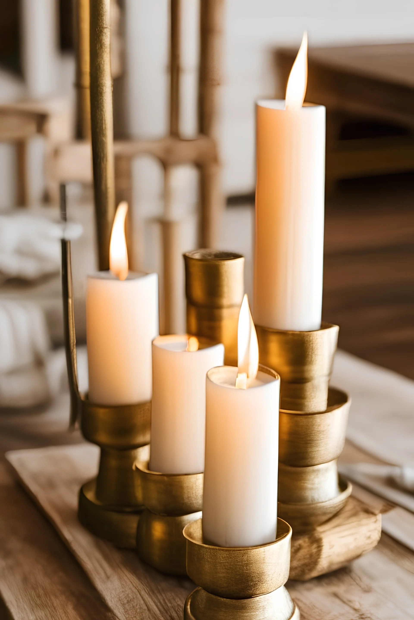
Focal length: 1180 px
[INFO] the thin metal rod located at x=69, y=317/the candle holder pedestal located at x=312, y=444 farther from lens: The thin metal rod
[INFO] grip width for the white pillar candle located at x=288, y=208: 0.05 m
[INFO] the thin metal rod located at x=69, y=317 overall length: 0.20 m
[INFO] the candle holder pedestal located at x=312, y=444 tip-to-tip length: 0.17 m
[INFO] the brass cylinder located at x=215, y=296_width: 0.04 m
[INFO] the white pillar candle located at x=288, y=208 major axis length: 0.20 m
